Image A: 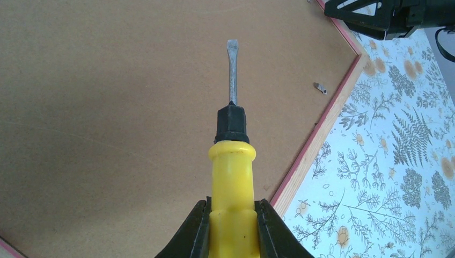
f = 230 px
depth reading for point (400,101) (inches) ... 16
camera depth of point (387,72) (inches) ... 16
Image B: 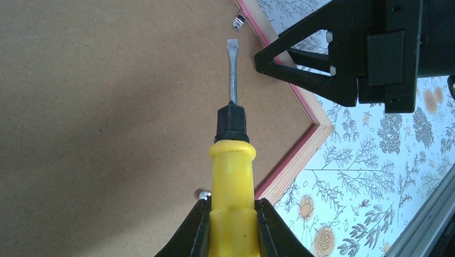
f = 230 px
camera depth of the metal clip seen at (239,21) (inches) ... 8
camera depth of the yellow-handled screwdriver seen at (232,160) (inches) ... 3
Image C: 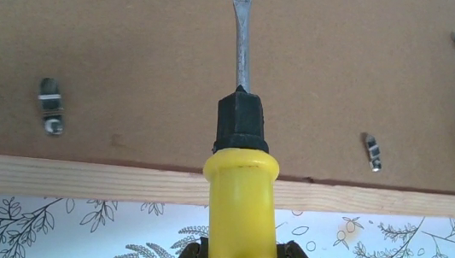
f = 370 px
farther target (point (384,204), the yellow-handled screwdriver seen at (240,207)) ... point (384,204)
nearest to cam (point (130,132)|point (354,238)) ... point (130,132)
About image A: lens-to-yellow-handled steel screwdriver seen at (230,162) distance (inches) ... 3
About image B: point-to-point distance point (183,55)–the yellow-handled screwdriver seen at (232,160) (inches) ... 4
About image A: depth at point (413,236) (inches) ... 13
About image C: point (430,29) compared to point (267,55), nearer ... point (267,55)
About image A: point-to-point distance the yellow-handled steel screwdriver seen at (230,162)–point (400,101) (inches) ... 17
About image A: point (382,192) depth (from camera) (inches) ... 12
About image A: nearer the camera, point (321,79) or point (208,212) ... point (208,212)
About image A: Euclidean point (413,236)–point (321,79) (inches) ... 10
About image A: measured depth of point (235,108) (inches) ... 4
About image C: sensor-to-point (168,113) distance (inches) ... 7
